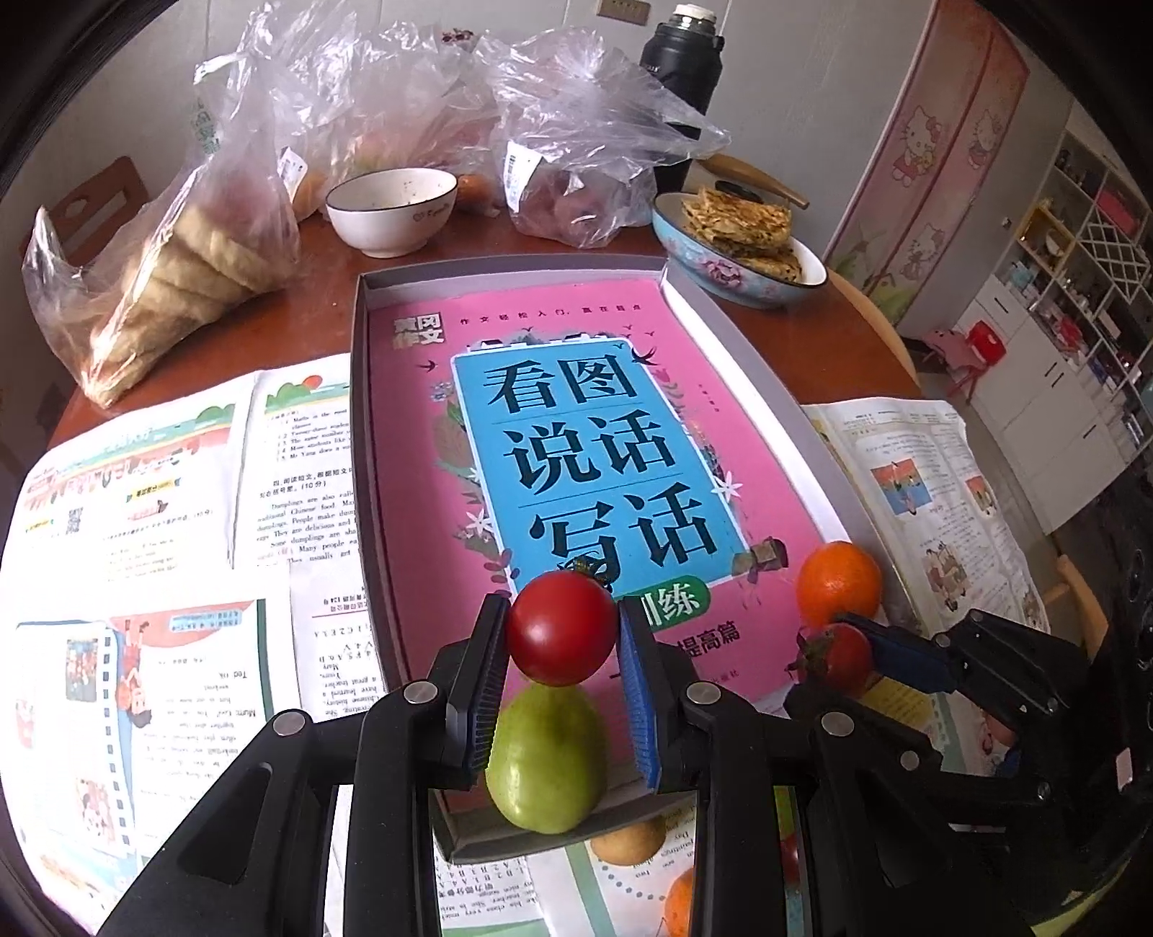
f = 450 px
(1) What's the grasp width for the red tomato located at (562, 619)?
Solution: Approx. 3.0 cm.
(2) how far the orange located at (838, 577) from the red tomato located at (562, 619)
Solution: Approx. 12.9 cm.
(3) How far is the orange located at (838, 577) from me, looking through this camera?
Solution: Approx. 16.1 cm.
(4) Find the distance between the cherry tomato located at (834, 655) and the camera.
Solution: Approx. 11.8 cm.
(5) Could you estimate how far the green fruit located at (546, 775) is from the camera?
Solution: Approx. 10.7 cm.
